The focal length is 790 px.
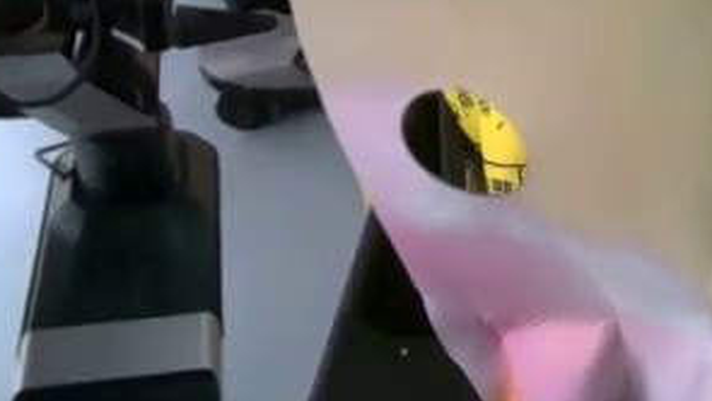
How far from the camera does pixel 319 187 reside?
5.573ft

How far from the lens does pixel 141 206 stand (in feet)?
2.34

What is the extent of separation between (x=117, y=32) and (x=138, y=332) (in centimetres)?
23.1

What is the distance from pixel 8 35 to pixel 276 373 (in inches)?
37.73

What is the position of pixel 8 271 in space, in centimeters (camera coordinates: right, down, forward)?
(-75.9, 15.2, 181.4)

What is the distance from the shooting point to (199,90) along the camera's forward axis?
6.513 ft

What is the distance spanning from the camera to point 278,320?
1501 millimetres

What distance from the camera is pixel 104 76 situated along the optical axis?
598 millimetres

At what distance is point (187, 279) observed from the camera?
67.5 centimetres

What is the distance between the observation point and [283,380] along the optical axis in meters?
1.42

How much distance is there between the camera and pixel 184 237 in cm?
70.1

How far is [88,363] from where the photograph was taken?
0.62 meters

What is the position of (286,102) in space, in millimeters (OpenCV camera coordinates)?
(-162, -232, 1860)

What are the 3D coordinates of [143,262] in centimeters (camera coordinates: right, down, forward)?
(-17.6, 5.0, 68.1)
